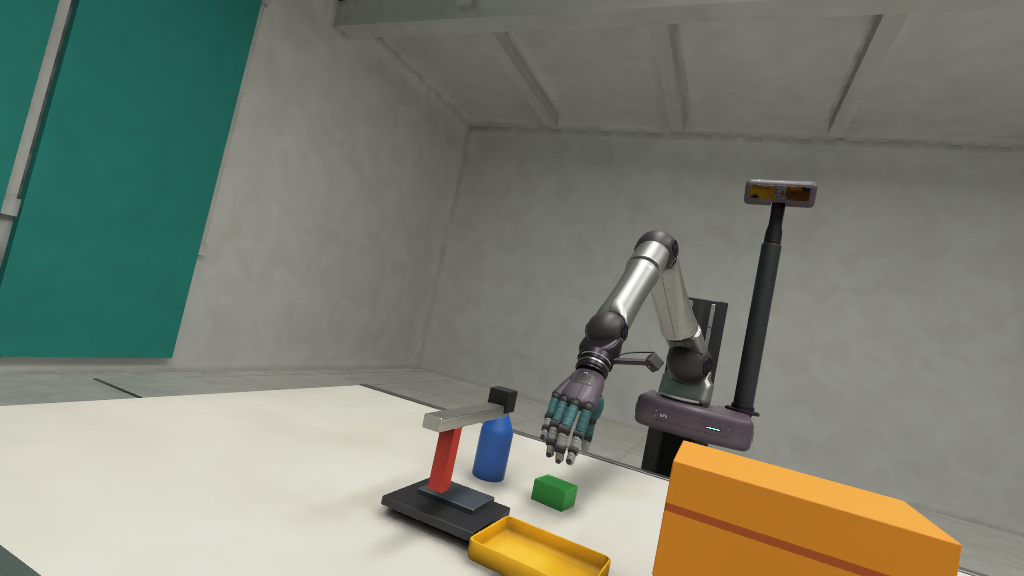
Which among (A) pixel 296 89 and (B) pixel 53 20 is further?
(A) pixel 296 89

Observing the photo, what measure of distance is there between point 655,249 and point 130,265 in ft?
14.659

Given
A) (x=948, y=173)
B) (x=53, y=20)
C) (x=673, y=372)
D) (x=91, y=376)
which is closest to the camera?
(x=673, y=372)

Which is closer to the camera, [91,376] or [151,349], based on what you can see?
[91,376]

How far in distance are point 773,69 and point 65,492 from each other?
6.160m

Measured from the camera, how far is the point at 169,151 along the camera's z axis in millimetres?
4161

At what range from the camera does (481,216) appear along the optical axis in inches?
323.84

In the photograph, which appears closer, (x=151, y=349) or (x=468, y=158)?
(x=151, y=349)

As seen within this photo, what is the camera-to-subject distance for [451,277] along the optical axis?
27.172ft

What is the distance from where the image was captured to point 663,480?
1150mm

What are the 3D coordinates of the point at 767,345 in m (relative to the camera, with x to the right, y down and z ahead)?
(3.248, 0.731, 6.371)

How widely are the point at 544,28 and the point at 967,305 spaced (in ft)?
18.357

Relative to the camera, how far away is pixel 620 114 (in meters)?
6.946

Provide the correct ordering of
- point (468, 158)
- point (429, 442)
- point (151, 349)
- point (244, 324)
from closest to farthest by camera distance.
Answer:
point (429, 442), point (151, 349), point (244, 324), point (468, 158)

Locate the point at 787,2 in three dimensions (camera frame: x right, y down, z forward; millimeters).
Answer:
(2097, -2173, 3814)

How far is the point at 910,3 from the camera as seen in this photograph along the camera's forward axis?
140.80 inches

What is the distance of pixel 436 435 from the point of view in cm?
112.4

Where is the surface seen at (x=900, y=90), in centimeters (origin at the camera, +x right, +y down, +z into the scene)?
(394.9, -200.8, 509.4)

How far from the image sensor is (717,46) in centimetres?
500.7

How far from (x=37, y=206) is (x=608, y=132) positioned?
653.3cm

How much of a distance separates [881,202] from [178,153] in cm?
756.2

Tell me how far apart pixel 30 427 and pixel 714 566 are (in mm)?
908

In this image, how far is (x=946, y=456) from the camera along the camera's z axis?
5547 mm
